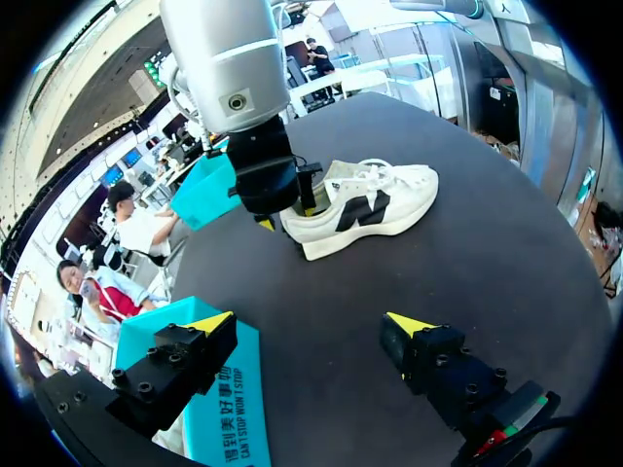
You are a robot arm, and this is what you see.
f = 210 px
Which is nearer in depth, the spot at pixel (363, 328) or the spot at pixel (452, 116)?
Checking the spot at pixel (363, 328) against the spot at pixel (452, 116), the one with less depth is the spot at pixel (363, 328).
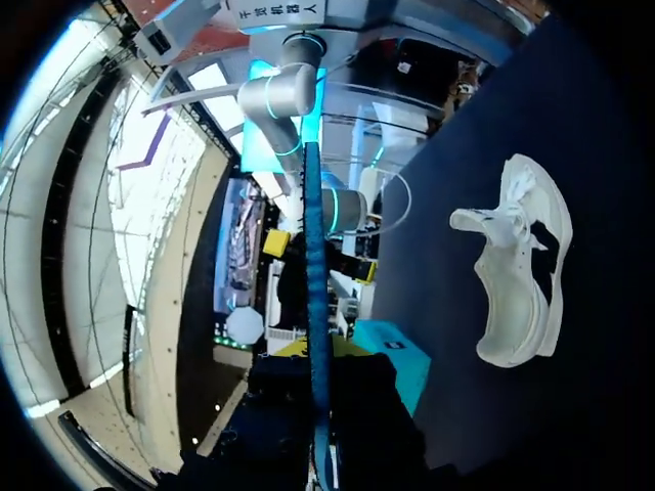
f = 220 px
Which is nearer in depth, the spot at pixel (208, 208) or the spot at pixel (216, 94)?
Checking the spot at pixel (208, 208) against the spot at pixel (216, 94), the one with less depth is the spot at pixel (216, 94).
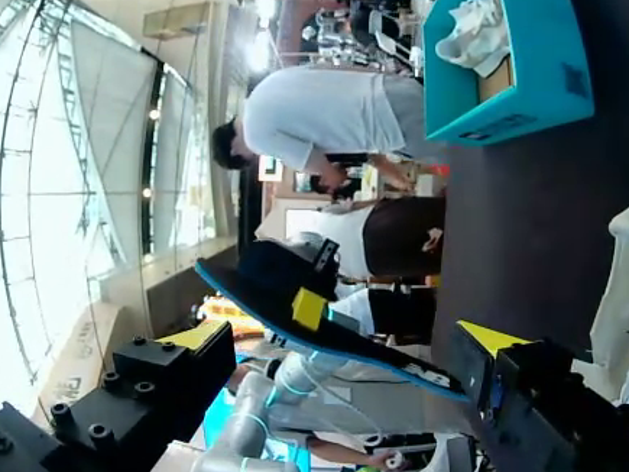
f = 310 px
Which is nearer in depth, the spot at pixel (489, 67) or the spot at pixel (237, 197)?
Checking the spot at pixel (489, 67) against the spot at pixel (237, 197), the one with less depth is the spot at pixel (489, 67).
